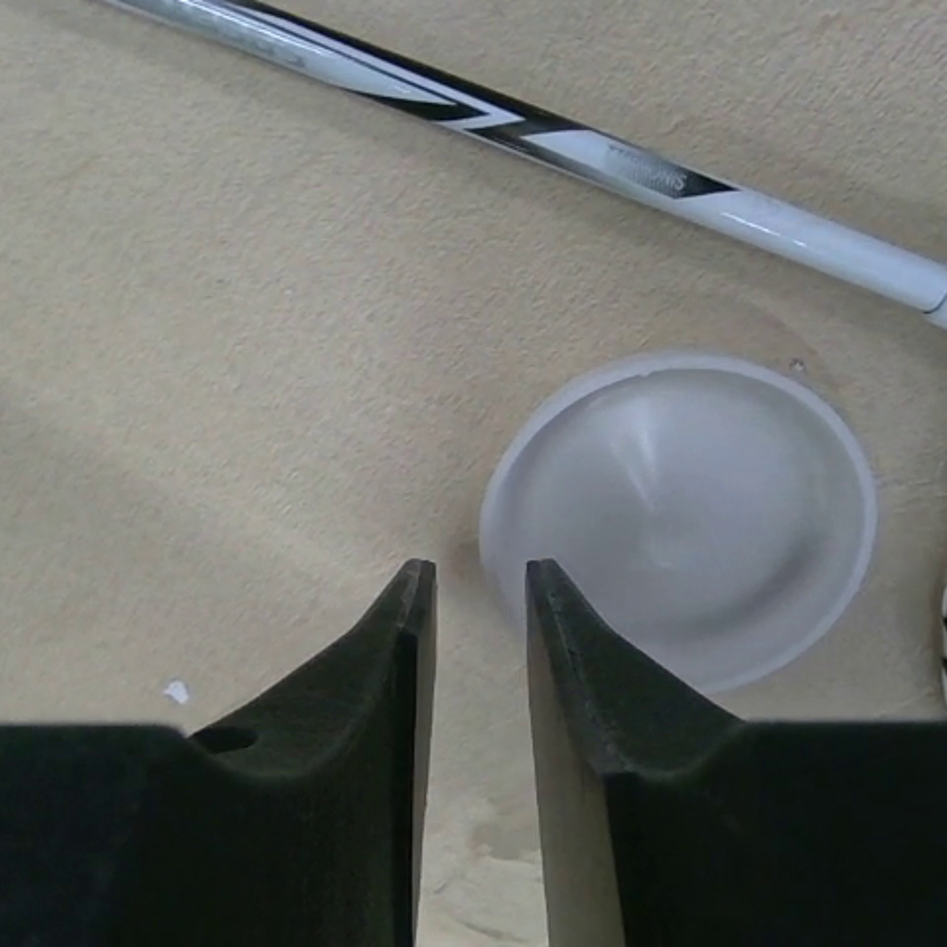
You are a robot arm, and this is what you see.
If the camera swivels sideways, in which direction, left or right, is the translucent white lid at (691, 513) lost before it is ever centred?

left

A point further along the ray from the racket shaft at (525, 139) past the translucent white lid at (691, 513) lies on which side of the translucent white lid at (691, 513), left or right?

right

